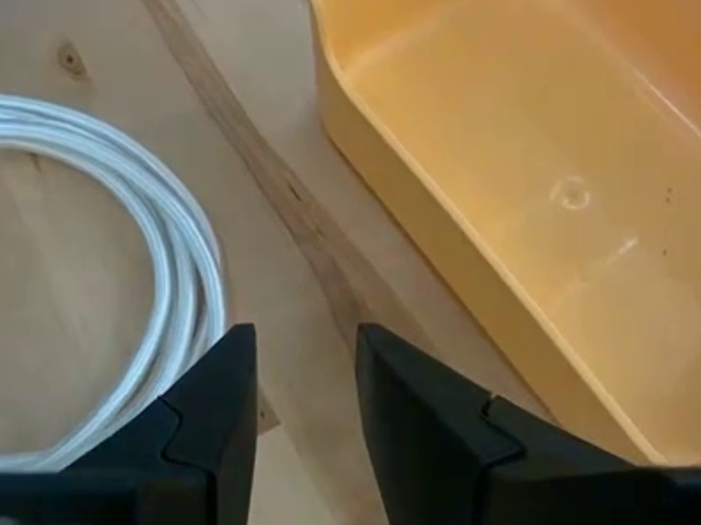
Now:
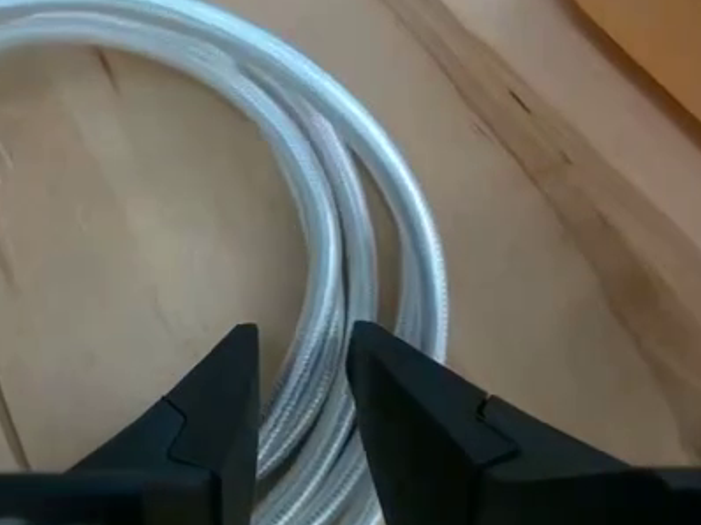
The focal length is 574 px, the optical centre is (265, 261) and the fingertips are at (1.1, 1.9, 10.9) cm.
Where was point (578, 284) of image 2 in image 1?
[318, 309]
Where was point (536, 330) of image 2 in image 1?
[293, 336]
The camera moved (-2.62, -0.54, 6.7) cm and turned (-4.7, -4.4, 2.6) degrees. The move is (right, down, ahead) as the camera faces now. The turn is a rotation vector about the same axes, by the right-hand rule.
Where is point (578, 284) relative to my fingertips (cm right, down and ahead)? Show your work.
Same point in image 1: (318, 309)
Lens distortion: small
Corrected for the turn = (318, 309) rotated by (4.7, 4.4, -2.6) degrees = (364, 259)
Disparity in x = 364 − 578 = -214 px
Pixels from centre = 364 − 265 = 99 px
Depth = (focal length × move right − pixels from centre × move ahead) / disparity = (574 × (-2.62) − 99 × 6.7) / (-214) = (-1503.88 − 663.3) / (-214) = -2167.18 / (-214) = 10.1 cm
Right of the camera = (x − centre x) × depth / focal length = (578 − 265) × 10.1 / 574 = 5.5 cm
Down from the camera = (y − centre y) × depth / focal length = (284 − 261) × 10.1 / 574 = 0.4 cm
Offset = (right, down, depth) − fingertips = (5.5, 0.4, 10.1) − (1.1, 1.9, 10.9) = (4.4, -1.5, -0.8) cm
Is that point where the fingertips would close? maybe
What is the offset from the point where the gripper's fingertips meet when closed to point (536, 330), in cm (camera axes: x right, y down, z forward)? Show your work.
Same point in image 1: (293, 336)
Lens distortion: small
Corrected for the turn = (293, 336) rotated by (4.7, 4.4, -2.6) degrees = (339, 287)
Disparity in x = 339 − 536 = -197 px
Pixels from centre = 339 − 265 = 74 px
Depth = (focal length × move right − pixels from centre × move ahead) / disparity = (574 × (-2.62) − 74 × 6.7) / (-197) = (-1503.88 − 495.8) / (-197) = -1999.68 / (-197) = 10.2 cm
Right of the camera = (x − centre x) × depth / focal length = (536 − 265) × 10.2 / 574 = 4.8 cm
Down from the camera = (y − centre y) × depth / focal length = (330 − 261) × 10.2 / 574 = 1.2 cm
Offset = (right, down, depth) − fingertips = (4.8, 1.2, 10.2) − (1.1, 1.9, 10.9) = (3.7, -0.7, -0.7) cm
Is that point where the fingertips would close? maybe
